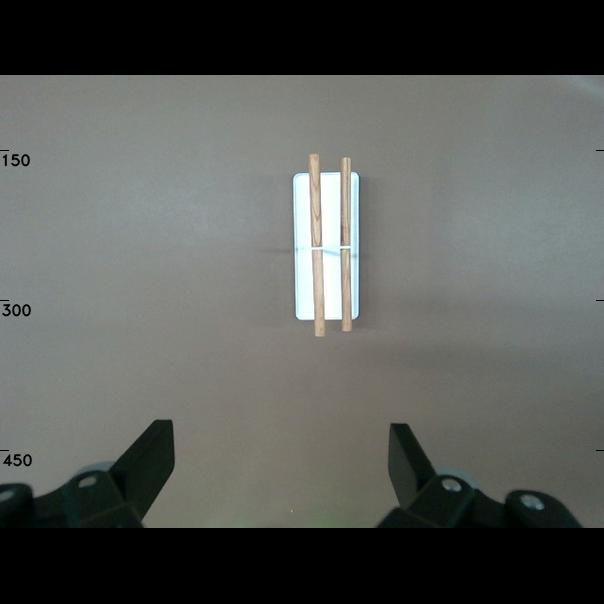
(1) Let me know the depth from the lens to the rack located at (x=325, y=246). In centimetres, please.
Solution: around 54.0 cm
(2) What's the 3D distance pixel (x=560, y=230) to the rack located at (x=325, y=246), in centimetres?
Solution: around 38.1 cm
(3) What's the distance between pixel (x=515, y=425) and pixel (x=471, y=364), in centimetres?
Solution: around 13.6 cm
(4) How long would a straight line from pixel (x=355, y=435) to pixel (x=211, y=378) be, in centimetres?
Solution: around 27.0 cm
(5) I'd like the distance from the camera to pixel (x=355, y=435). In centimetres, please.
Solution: around 63.8 cm
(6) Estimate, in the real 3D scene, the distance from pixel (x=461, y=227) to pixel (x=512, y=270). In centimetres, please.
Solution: around 11.0 cm
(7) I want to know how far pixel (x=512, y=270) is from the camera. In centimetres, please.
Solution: around 59.0 cm
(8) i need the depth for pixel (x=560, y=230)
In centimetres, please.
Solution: around 57.9 cm
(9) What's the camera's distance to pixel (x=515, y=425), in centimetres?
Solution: around 62.4 cm
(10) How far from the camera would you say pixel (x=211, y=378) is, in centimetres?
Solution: around 63.5 cm
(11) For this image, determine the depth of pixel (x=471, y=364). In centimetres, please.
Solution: around 61.3 cm
